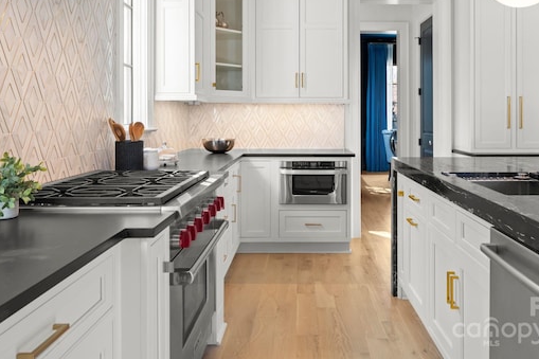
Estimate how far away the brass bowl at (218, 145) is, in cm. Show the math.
Opposite edges: (202, 145), (234, 145)
True span ~ 26.1 cm
Span in the image = 234 - 202 = 32 px
Focal length ~ 480 px
Depth = focal length * true span / span in the image = 480 * 26.1 / 32 = 391.5 cm
